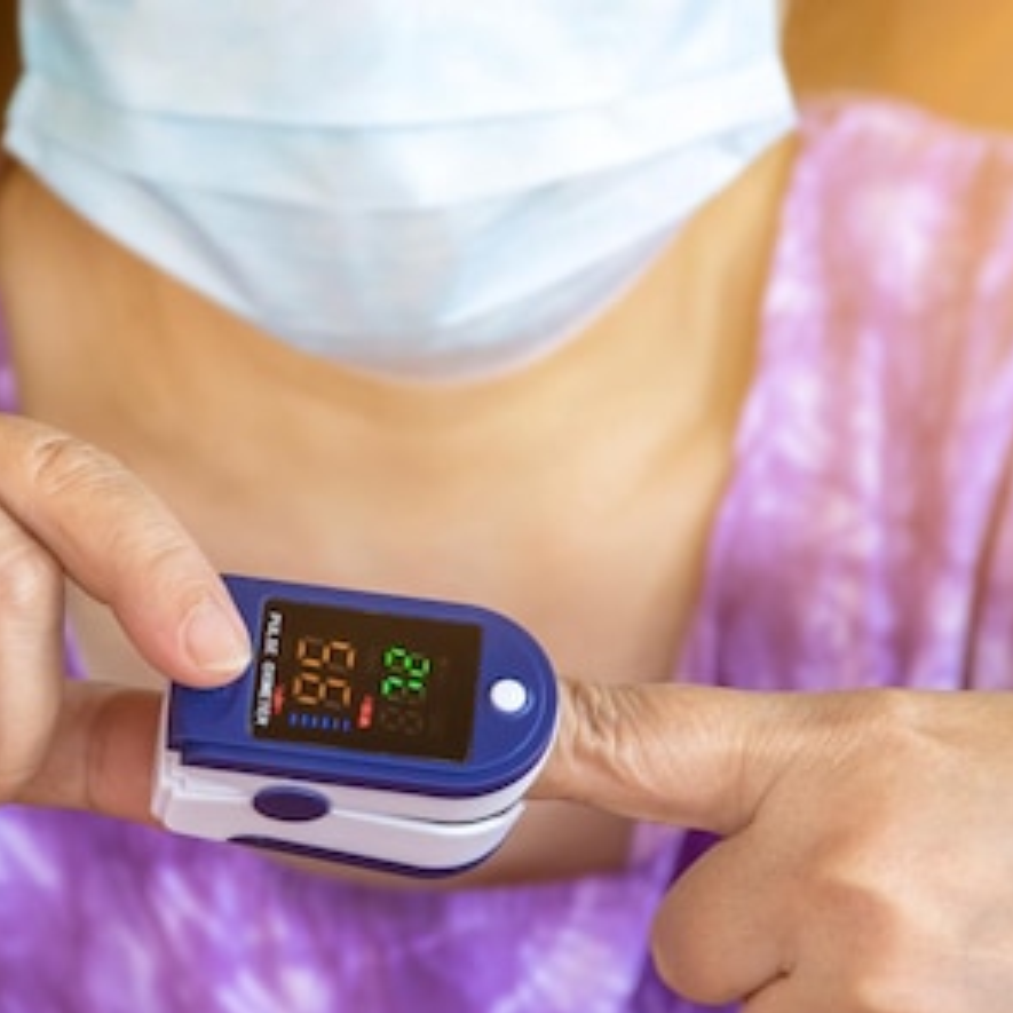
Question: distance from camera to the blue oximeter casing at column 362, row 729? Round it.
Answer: Somewhere near 53 cm.

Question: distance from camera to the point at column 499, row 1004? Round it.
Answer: Somewhere near 65 cm.

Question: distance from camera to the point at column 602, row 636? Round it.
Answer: Somewhere near 67 cm.

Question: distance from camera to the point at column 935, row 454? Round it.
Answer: Somewhere near 66 cm.

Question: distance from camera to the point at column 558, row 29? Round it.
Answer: Somewhere near 61 cm.

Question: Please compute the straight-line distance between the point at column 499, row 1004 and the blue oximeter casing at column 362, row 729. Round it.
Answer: Estimated: 14 cm.

